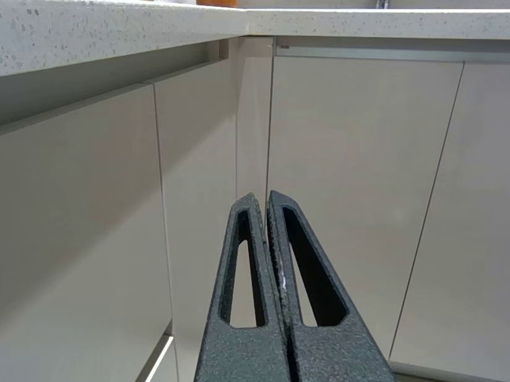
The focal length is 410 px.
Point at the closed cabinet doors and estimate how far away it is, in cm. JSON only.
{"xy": [357, 204], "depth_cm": 80.6}
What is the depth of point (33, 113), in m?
0.281
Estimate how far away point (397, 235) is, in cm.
81.4
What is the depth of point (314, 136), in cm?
76.5
